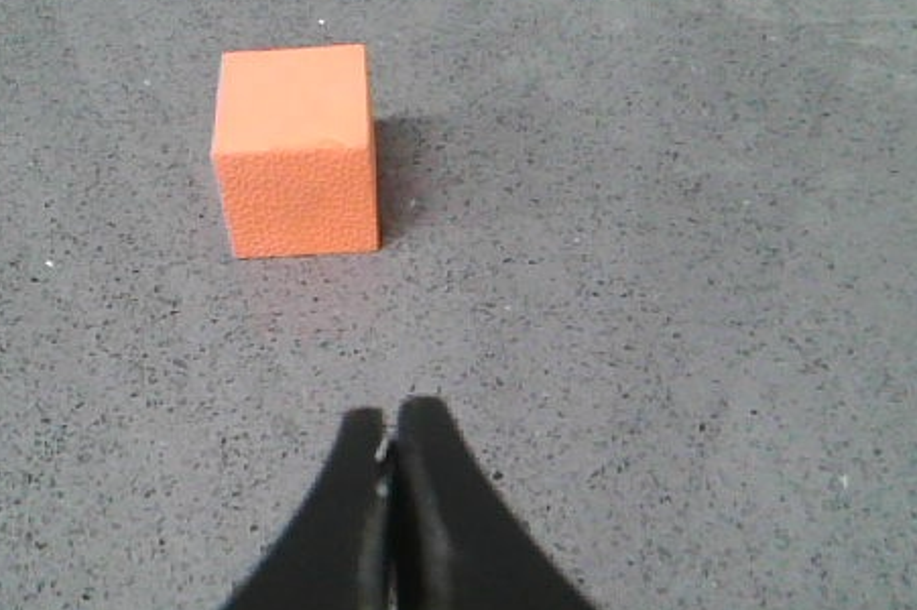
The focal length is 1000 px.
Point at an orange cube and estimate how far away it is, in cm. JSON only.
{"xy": [291, 127], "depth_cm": 37.7}
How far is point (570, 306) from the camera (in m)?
0.387
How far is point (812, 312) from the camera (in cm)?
37.8
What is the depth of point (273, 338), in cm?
38.3
